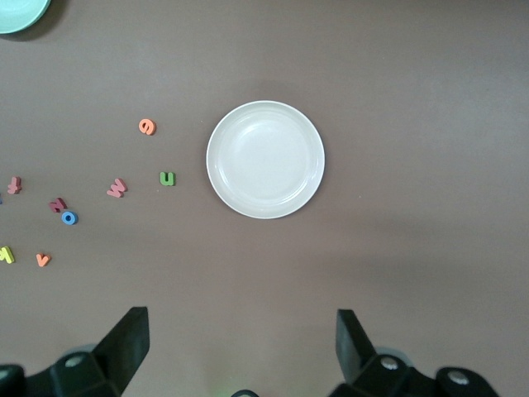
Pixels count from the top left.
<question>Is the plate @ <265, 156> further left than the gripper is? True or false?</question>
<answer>False.</answer>
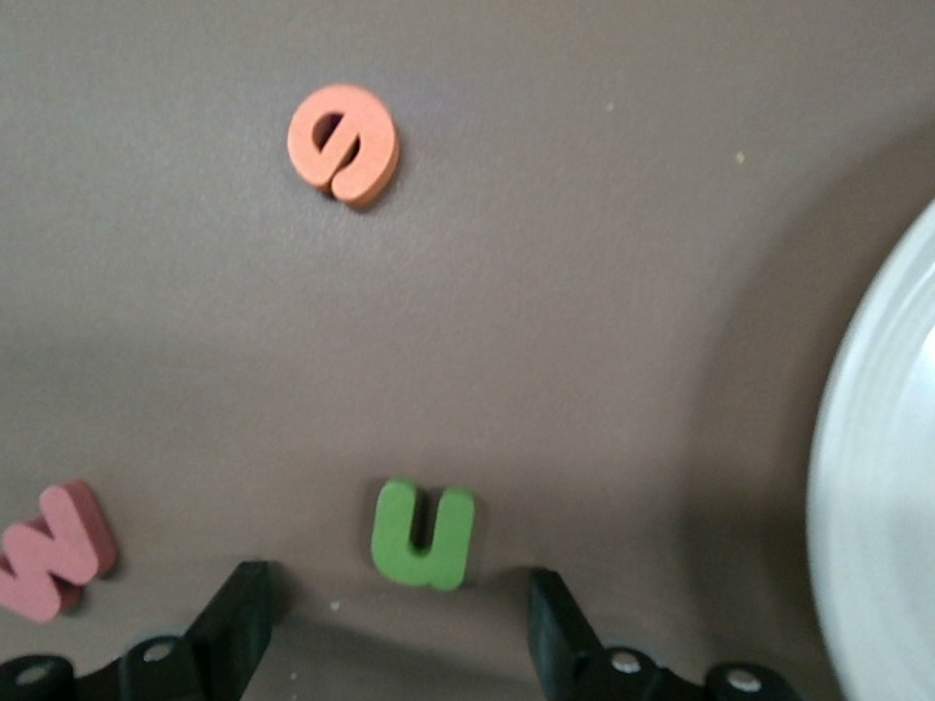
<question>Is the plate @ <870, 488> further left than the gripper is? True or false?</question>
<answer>False.</answer>
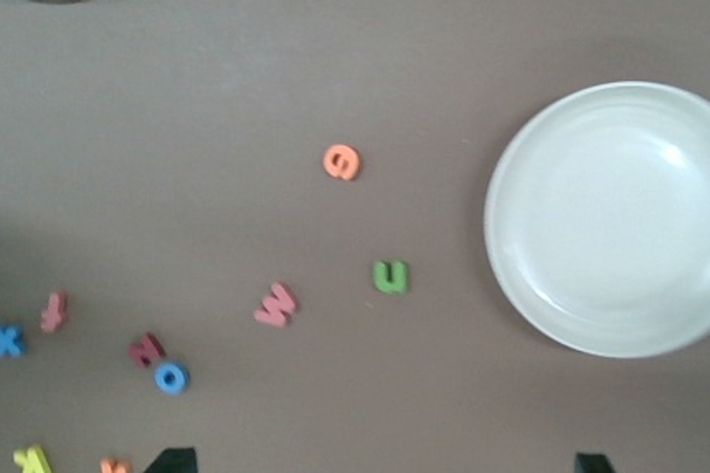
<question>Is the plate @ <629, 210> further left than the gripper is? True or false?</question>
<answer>False.</answer>
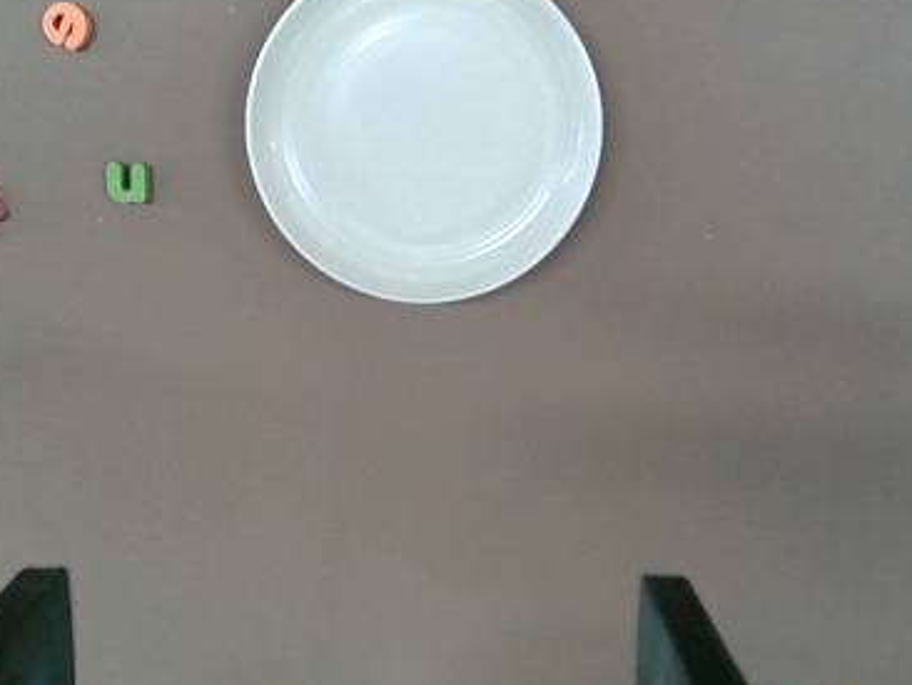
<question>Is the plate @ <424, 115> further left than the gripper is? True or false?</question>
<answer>False.</answer>
